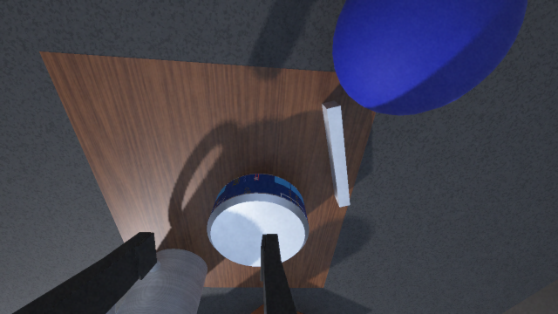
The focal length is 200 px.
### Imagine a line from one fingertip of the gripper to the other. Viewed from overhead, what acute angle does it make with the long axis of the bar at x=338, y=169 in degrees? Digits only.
75

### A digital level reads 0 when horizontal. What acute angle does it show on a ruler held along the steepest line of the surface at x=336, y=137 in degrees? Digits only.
1

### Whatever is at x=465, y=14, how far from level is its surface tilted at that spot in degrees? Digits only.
10

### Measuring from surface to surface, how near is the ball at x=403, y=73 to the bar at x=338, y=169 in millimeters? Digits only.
12

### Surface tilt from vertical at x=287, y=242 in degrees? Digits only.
90

